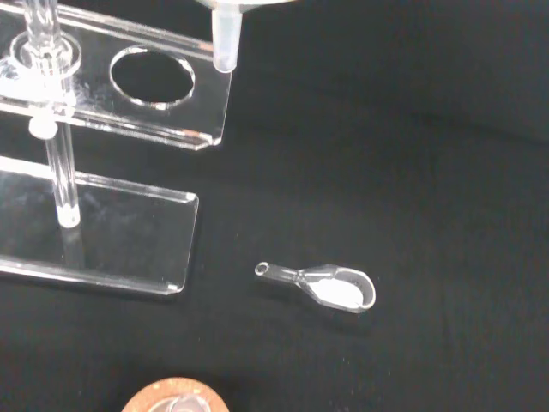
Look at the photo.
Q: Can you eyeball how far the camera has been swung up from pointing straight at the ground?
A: approx. 35°
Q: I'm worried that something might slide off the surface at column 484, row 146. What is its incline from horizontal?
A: approx. 0°
